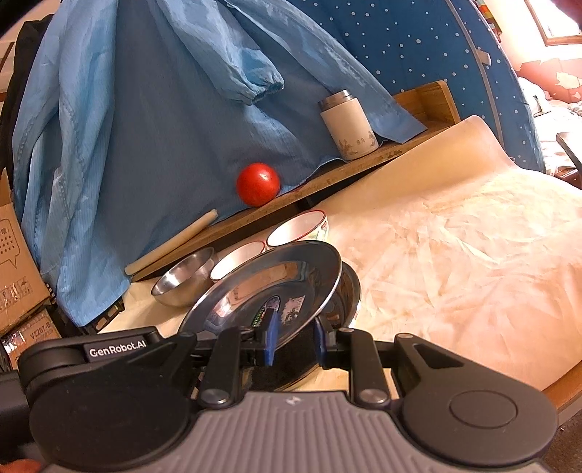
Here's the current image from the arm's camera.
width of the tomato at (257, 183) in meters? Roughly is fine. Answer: 0.07 metres
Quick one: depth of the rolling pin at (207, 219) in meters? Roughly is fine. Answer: 0.49 metres
